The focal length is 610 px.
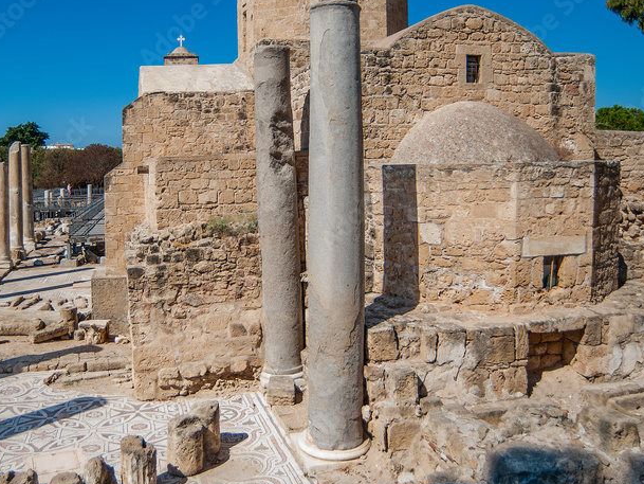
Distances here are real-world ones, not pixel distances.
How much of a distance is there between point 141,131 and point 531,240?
619 centimetres

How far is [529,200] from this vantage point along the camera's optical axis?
7.27 meters

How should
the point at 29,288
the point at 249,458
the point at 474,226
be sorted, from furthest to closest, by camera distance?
the point at 29,288 > the point at 474,226 > the point at 249,458

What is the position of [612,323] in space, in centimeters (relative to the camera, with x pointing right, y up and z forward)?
(326, -91, 731)

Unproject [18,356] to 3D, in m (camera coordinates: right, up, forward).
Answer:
(-4.85, -1.83, 9.41)

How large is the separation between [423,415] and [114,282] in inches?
258

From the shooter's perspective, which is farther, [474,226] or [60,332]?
[60,332]

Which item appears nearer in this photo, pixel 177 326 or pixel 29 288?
pixel 177 326

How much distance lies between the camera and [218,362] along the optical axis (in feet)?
25.6

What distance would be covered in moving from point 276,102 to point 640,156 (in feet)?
21.6

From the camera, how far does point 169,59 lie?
677 inches

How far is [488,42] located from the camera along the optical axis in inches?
379

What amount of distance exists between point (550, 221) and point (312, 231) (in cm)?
307

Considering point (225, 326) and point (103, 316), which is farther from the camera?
point (103, 316)

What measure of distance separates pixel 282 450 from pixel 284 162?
3.20 m

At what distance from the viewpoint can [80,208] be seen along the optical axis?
32.1m

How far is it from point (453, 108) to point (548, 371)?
3.87 meters

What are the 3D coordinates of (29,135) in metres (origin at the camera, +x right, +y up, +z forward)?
(-31.04, 11.32, 61.78)

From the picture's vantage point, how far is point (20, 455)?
6.09 meters

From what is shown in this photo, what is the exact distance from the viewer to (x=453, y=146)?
811cm

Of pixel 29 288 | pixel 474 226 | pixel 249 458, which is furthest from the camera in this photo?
pixel 29 288

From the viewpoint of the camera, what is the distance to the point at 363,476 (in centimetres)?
581

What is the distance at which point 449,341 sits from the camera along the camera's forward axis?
6.73 meters
